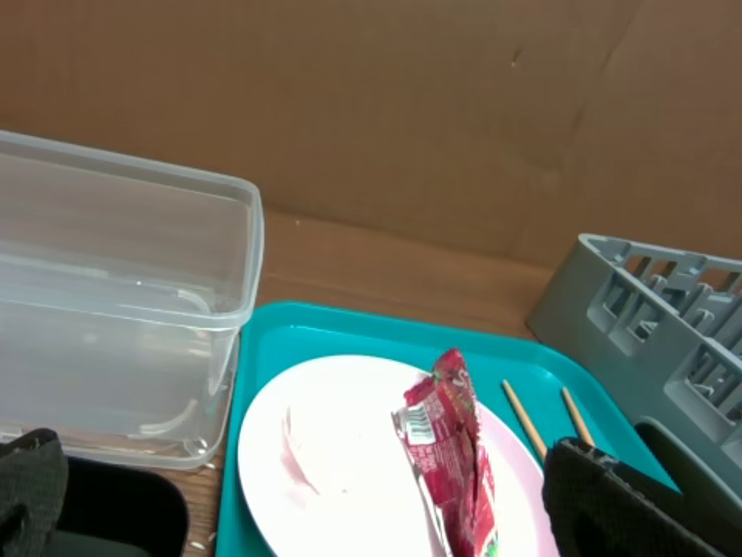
how far ahead along the gripper direction is the plate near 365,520 ~11.5 centimetres
Using the camera on my hand, how far up or down is the plate from where I point? down by 16.4 centimetres
teleop check: sideways distance from claw to the chopstick near 572,409? right by 21.1 centimetres
lateral delta fingertips to the plate right by 3.1 centimetres
How much further along its pointing direction must the tool tip go to reach the level of the chopstick near 572,409? ~24.2 centimetres
